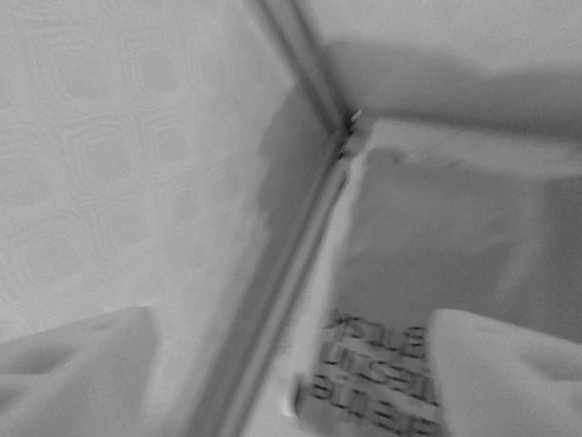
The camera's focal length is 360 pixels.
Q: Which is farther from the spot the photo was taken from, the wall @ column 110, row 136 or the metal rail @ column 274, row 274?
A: The metal rail
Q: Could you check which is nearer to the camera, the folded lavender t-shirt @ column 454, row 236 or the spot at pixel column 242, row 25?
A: The folded lavender t-shirt @ column 454, row 236
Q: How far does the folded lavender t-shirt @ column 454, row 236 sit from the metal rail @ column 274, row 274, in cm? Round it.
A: 21cm
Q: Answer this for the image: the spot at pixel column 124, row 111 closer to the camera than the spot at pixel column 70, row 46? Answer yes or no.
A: No
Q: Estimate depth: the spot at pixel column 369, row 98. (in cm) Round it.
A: 37cm
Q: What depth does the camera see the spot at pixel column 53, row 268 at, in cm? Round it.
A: 20cm
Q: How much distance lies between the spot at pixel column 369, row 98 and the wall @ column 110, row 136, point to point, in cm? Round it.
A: 26cm
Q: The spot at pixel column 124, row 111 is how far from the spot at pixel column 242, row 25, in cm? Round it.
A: 12cm
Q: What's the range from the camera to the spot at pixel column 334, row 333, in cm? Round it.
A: 23cm
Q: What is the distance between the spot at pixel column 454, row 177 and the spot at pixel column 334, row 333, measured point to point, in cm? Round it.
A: 13cm
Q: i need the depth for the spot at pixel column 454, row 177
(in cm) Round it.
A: 23cm
